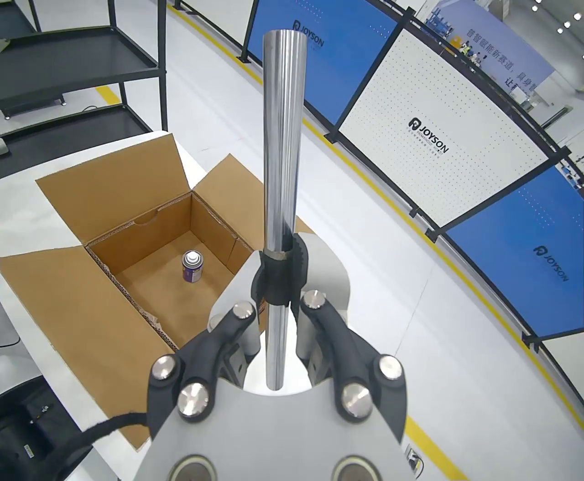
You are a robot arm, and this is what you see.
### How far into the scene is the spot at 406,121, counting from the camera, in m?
1.885 m or so.

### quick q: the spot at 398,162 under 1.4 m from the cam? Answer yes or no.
No.

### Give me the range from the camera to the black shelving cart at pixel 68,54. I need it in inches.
Roughly 25.7 in.

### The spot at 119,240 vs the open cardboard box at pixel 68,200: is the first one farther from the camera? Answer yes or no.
Yes.

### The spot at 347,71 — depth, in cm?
198.0 cm, roughly.

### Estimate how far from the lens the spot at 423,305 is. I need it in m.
Estimated at 1.660 m.

